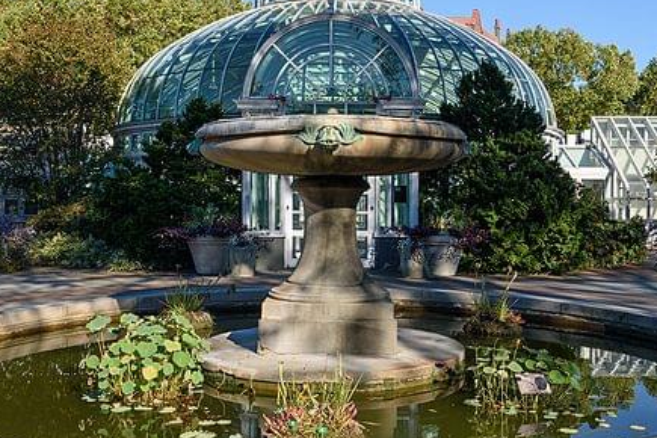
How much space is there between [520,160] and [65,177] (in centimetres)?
1300

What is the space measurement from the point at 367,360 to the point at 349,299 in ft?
2.12

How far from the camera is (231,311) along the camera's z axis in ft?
41.0

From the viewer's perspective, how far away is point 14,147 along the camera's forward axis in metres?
25.0

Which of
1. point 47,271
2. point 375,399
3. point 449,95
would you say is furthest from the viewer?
point 449,95

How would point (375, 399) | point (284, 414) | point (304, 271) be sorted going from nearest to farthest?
point (284, 414) < point (375, 399) < point (304, 271)

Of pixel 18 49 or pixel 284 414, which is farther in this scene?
pixel 18 49

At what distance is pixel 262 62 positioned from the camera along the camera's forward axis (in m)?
18.6

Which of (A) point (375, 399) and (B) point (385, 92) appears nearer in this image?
(A) point (375, 399)

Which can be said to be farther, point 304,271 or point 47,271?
point 47,271

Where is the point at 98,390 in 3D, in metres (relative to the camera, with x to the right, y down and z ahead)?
(-2.05, 1.53, 7.32)

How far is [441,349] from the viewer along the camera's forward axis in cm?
831

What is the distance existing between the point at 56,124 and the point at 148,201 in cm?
761

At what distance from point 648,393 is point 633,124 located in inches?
1139

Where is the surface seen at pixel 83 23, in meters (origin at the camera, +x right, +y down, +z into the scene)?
(-7.84, -6.29, 25.92)

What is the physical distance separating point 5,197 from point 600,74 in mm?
35842

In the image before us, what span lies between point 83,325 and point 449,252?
8734mm

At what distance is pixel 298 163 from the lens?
24.1 feet

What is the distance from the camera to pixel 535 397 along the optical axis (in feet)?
22.0

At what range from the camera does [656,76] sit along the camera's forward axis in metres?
49.6

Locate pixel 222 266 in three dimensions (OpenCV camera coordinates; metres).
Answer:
(-2.27, 1.02, 17.46)

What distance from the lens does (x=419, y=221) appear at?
1922cm

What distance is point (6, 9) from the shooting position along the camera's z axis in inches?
1804
